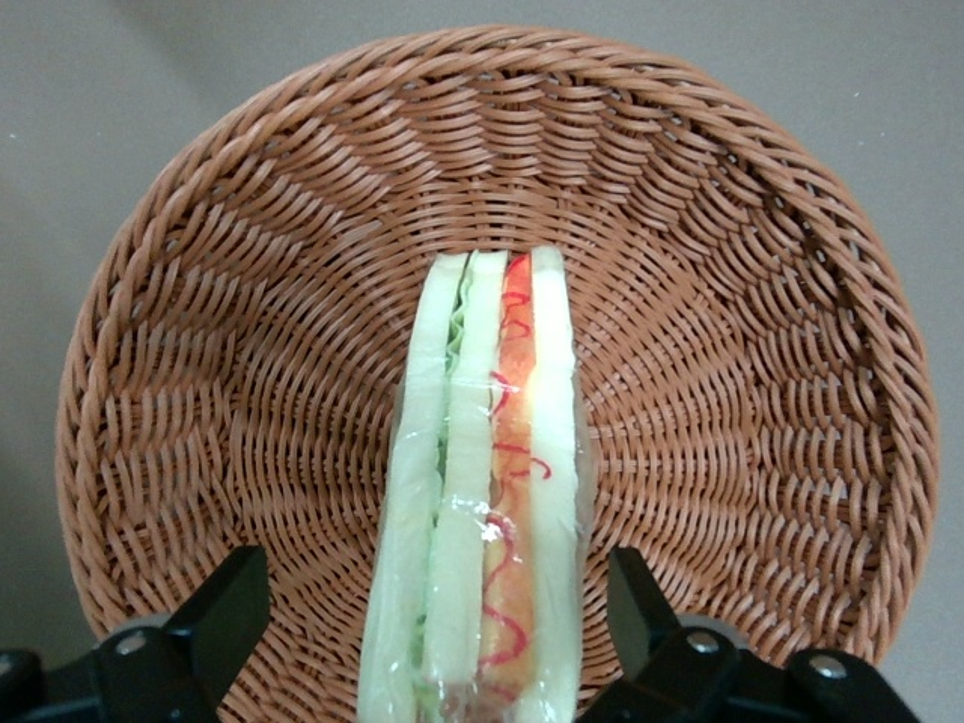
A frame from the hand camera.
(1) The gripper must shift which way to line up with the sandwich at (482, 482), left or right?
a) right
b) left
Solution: a
